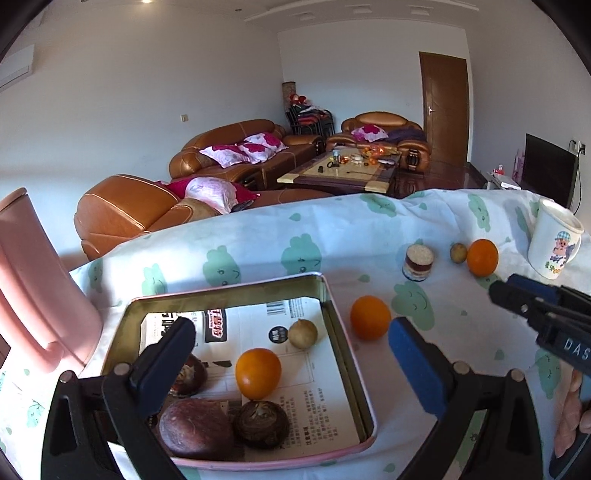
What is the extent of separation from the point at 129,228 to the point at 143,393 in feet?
3.583

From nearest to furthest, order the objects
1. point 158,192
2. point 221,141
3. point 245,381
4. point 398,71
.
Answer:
point 245,381 → point 158,192 → point 221,141 → point 398,71

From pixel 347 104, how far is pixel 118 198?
4.040 metres

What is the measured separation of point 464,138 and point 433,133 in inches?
24.73

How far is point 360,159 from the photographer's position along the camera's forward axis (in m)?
1.908

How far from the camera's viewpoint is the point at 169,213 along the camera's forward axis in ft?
3.137

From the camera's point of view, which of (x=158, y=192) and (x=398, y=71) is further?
(x=398, y=71)

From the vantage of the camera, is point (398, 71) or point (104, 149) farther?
point (398, 71)

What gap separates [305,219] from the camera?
0.899 ft

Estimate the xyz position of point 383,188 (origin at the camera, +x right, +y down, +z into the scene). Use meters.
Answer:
(0.546, -0.323, 1.356)

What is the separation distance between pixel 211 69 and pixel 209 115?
0.722 metres

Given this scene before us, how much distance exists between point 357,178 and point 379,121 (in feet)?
8.269

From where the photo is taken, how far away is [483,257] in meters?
0.210

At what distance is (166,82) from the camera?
1895mm

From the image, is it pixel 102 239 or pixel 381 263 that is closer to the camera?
pixel 381 263

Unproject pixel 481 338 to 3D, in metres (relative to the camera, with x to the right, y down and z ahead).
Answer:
(0.184, 0.092, 0.158)

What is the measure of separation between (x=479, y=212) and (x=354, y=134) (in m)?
3.409

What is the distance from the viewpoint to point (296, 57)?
3.484m

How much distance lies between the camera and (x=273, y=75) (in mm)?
3537

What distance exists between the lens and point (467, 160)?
3280 millimetres

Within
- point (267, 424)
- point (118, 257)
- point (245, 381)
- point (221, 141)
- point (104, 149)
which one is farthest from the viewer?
point (221, 141)

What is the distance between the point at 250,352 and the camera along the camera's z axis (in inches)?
6.21

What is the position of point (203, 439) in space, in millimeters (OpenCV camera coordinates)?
(-52, 112, 87)
